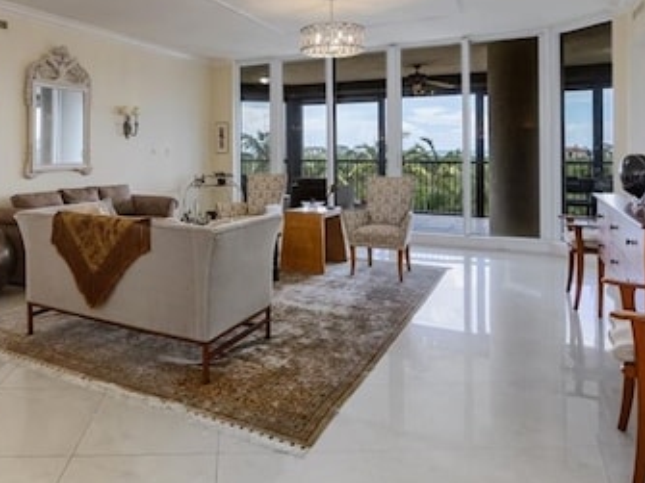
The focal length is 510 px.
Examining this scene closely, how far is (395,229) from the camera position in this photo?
5.38m

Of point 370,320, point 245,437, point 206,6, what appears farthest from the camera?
point 206,6

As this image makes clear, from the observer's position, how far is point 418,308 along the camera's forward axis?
4468mm

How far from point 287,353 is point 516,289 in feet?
8.96

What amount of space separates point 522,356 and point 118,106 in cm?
539

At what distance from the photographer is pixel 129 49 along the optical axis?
634 centimetres

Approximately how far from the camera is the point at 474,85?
23.8ft

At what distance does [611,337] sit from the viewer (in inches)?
94.8

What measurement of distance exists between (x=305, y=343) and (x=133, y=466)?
61.3 inches

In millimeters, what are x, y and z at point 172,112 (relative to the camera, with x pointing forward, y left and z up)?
(7357, 2329, 1986)

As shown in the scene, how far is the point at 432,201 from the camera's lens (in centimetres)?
848

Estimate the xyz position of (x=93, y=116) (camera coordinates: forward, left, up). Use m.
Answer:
(5.88, 2.89, 1.57)

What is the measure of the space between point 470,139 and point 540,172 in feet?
3.08

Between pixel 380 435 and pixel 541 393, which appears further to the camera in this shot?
pixel 541 393

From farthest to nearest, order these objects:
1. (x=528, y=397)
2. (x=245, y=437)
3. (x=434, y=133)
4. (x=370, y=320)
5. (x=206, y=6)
(x=434, y=133) > (x=206, y=6) > (x=370, y=320) > (x=528, y=397) > (x=245, y=437)

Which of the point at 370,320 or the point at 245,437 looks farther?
the point at 370,320

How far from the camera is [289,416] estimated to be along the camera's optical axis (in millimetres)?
2599

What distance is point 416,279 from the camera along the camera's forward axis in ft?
17.5

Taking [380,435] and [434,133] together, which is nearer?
[380,435]

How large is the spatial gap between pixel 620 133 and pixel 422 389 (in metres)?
4.22

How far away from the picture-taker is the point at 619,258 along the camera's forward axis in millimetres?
3430

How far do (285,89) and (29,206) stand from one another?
4574 millimetres

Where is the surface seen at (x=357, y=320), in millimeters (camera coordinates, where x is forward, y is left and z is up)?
(4061, -225, -577)
